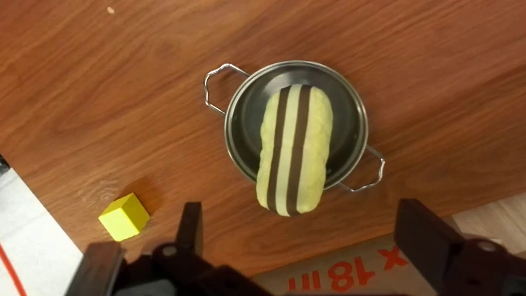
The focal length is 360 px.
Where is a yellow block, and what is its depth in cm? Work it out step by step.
Position in the image: (123, 217)
Endpoints: (107, 230), (143, 205)
Apparent span = √((143 - 107)² + (230 - 205)²) = 44 px
Real span ≈ 3.9 cm
Distance = focal length × real span / apparent span = 360 × 3.9 / 44 = 31.9 cm
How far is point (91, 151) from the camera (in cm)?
33.6
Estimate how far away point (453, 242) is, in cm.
12.6
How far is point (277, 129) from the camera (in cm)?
23.9
